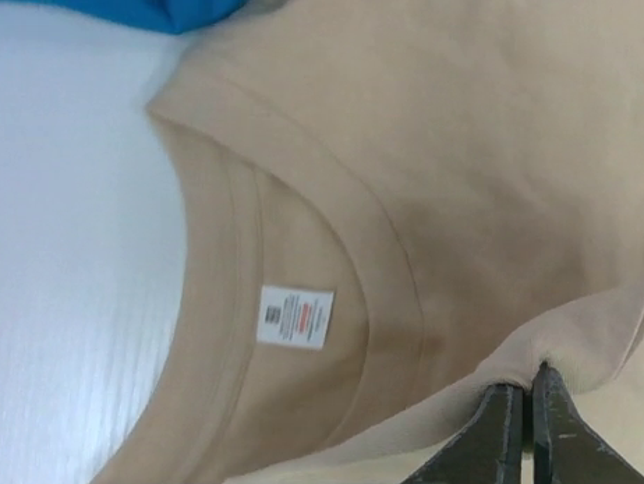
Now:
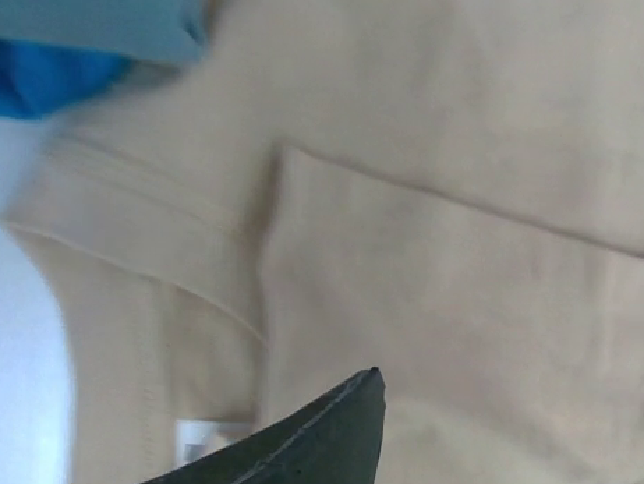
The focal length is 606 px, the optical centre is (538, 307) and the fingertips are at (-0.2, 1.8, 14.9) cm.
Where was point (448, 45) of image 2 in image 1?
[488, 1]
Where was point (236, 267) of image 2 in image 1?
[317, 164]
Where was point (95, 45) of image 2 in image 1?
out of view
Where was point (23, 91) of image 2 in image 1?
[172, 12]
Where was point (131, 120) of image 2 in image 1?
[247, 37]
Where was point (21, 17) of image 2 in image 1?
out of view
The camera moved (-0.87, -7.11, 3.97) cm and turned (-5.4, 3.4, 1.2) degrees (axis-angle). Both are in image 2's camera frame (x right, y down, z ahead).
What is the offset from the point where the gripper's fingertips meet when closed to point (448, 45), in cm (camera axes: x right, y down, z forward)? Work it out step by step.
Match in image 1: (488, 1)
Lens distortion: small
With the camera's turn undone = (488, 1) rotated by (5.4, -3.4, -1.2) degrees = (440, -75)
Parallax in y = -75 − 45 = -120 px
Pixels from centre = -75 − 307 = -382 px
Depth = (focal length × move down − pixels from centre × move ahead) / parallax = (606 × (-7.11) − (-382) × 3.97) / (-120) = (-4308.66 − (-1516.54)) / (-120) = -2792.12 / (-120) = 23.3 cm
Right of the camera = (x − centre x) × depth / focal length = (448 − 538) × 23.3 / 606 = -3.5 cm
Down from the camera = (y − centre y) × depth / focal length = (45 − 307) × 23.3 / 606 = -10.1 cm
From the fingertips = (right, down, depth) − fingertips = (-3.5, -10.1, 23.3) − (-0.2, 1.8, 14.9) = (-3.3, -11.9, 8.4) cm
Between the fingers? no
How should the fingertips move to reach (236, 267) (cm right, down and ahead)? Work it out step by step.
Match in image 1: (317, 164)
Lens distortion: small
With the camera's turn undone = (317, 164) rotated by (5.4, -3.4, -1.2) degrees = (265, 103)
Parallax in y = 103 − 267 = -164 px
Pixels from centre = 103 − 307 = -204 px
Depth = (focal length × move down − pixels from centre × move ahead) / parallax = (606 × (-7.11) − (-204) × 3.97) / (-164) = (-4308.66 − (-809.88)) / (-164) = -3498.78 / (-164) = 21.3 cm
Right of the camera = (x − centre x) × depth / focal length = (236 − 538) × 21.3 / 606 = -10.6 cm
Down from the camera = (y − centre y) × depth / focal length = (267 − 307) × 21.3 / 606 = -1.4 cm
From the fingertips = (right, down, depth) − fingertips = (-10.6, -1.4, 21.3) − (-0.2, 1.8, 14.9) = (-10.4, -3.2, 6.4) cm
Between the fingers? no
